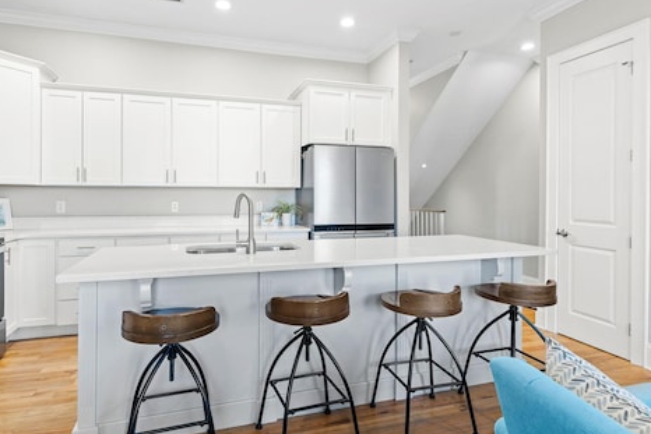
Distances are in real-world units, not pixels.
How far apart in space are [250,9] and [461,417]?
12.3 feet

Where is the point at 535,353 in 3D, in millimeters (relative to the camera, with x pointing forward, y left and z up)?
(3375, -1651, -1079)

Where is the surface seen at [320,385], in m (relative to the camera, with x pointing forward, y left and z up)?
(2.45, 0.03, -0.98)

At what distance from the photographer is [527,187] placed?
5.77 meters

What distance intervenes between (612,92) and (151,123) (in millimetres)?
4094

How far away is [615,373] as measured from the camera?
120 inches

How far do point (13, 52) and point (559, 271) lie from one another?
552 centimetres

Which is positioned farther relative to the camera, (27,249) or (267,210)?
(267,210)

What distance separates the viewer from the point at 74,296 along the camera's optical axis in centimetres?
367

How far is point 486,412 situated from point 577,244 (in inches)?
75.4

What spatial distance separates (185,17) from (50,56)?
1402mm

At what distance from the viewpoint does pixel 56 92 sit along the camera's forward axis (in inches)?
153

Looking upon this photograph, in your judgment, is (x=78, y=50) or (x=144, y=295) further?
(x=78, y=50)

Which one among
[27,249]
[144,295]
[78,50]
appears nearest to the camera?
[144,295]

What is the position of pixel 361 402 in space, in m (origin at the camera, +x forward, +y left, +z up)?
(2.52, -0.21, -1.10)

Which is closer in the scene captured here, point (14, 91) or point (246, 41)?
point (14, 91)

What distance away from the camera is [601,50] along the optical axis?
3.40 meters

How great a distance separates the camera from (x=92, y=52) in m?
4.22

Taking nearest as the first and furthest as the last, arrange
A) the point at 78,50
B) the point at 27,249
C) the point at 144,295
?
1. the point at 144,295
2. the point at 27,249
3. the point at 78,50

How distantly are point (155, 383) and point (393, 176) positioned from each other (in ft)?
10.4

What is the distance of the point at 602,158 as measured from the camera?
11.2 ft

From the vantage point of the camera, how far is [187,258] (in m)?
2.21

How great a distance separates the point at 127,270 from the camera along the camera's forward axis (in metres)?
1.89
